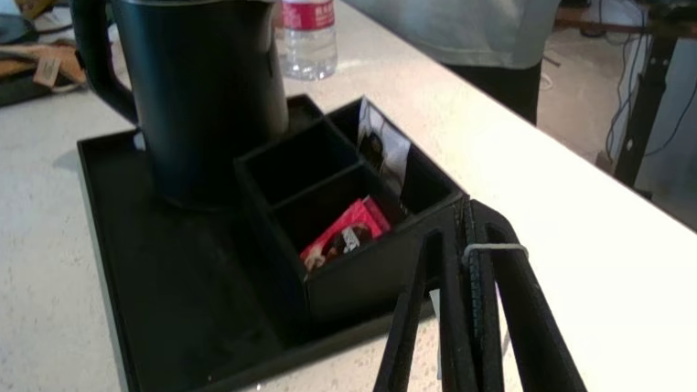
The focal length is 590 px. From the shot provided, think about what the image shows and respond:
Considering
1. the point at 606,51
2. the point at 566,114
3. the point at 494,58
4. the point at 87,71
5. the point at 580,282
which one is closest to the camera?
the point at 580,282

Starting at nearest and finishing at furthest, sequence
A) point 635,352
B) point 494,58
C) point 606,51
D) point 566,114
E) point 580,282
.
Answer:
point 635,352 → point 580,282 → point 494,58 → point 566,114 → point 606,51

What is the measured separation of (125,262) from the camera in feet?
1.650

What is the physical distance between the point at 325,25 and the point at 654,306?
19.75 inches

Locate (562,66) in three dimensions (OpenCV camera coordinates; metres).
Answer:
(0.997, -0.601, 2.703)

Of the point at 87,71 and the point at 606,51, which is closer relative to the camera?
the point at 87,71

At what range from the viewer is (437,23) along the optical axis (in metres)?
0.937

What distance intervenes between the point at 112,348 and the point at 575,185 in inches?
16.72

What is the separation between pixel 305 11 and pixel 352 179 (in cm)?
33.9

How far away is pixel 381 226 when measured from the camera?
17.21 inches

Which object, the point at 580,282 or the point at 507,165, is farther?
the point at 507,165

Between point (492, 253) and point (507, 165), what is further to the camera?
point (507, 165)

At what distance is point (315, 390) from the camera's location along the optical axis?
386mm

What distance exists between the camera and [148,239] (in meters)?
0.527

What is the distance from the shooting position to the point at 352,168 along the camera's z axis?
0.452 m

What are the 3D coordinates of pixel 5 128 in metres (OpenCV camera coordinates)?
(-0.373, -0.072, 0.705)

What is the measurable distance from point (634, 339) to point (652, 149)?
1572 mm

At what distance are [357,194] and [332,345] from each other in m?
0.121

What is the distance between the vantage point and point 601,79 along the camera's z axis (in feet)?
8.355

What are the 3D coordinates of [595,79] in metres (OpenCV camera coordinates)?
(1.097, -0.521, 2.569)

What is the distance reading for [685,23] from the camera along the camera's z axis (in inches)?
42.02

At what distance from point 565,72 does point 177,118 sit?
247.1 centimetres

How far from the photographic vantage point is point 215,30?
1.558ft
